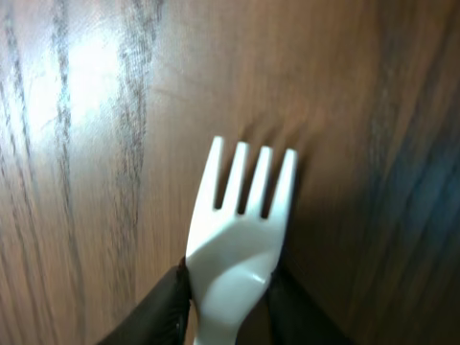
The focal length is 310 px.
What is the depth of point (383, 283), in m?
0.092
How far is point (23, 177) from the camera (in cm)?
8.8
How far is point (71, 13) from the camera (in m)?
0.071
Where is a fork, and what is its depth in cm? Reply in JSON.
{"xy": [234, 247], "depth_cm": 8.4}
